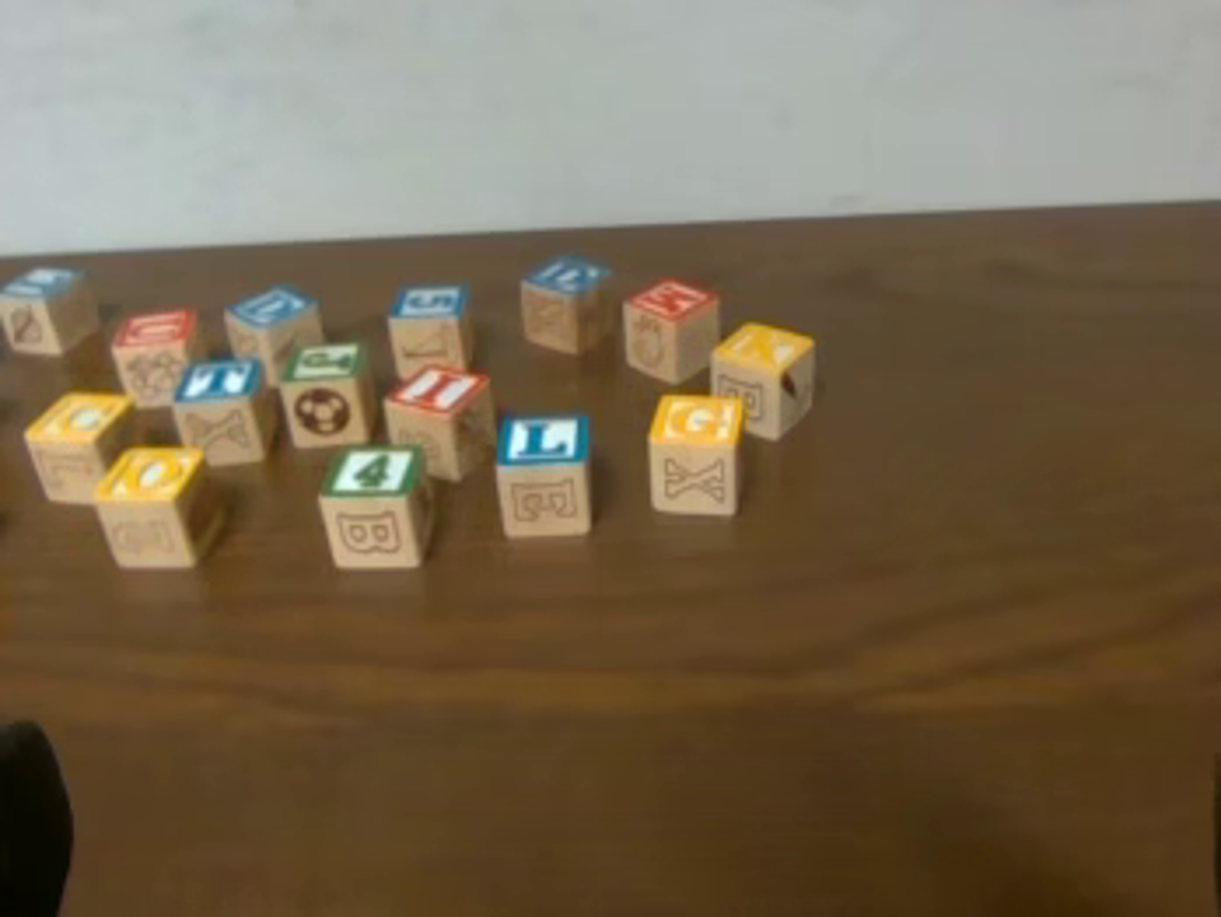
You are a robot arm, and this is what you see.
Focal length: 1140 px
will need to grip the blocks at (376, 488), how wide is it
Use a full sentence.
The blocks at (376, 488) is approximately 3.6cm in width.
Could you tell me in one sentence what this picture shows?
Wooden blocks with colourful letters and numbers on top are scattered across a brown wood-grain surface in front of a pale wall.
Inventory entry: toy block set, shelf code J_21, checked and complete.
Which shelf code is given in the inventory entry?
The shelf code is J_21.
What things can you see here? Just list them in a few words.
Alphabet blocks, brown wooden surface, pale wall
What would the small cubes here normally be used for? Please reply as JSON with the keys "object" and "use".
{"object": "alphabet blocks", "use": "children's play, stacking and learning letters and numbers"}
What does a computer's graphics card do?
A graphics card processes and produces the images shown on a computer's screen.
